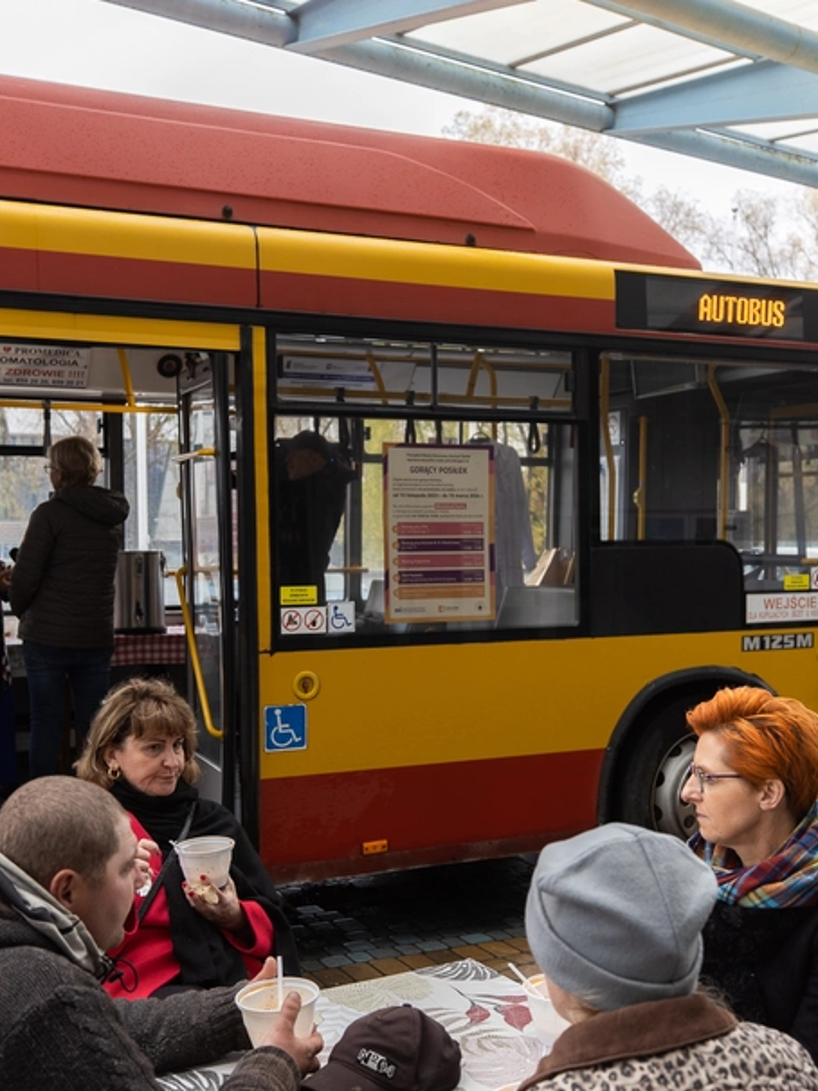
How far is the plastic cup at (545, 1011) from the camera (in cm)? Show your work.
Edge pixels: (523, 980), (554, 1040)
Real span ≈ 11.0 cm
Span in the image = √((554 - 523)² + (1040 - 980)²) = 68 px
Focal length ≈ 1240 px
Distance = focal length × real span / span in the image = 1240 × 11.0 / 68 = 200.6 cm
